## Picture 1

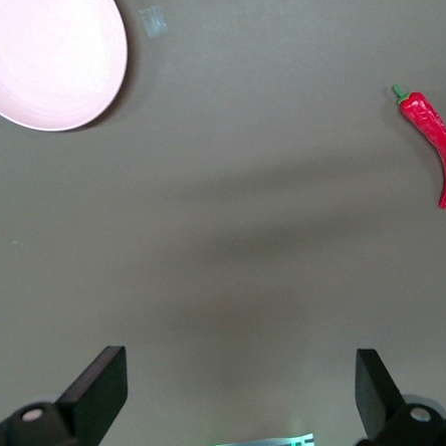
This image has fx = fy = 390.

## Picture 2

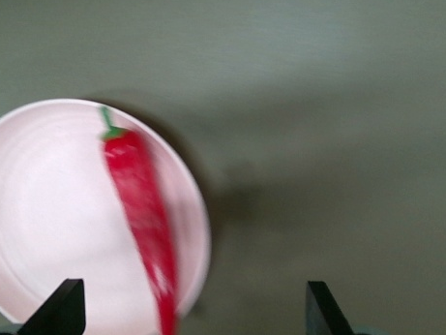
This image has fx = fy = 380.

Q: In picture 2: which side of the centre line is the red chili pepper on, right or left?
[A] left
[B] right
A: A
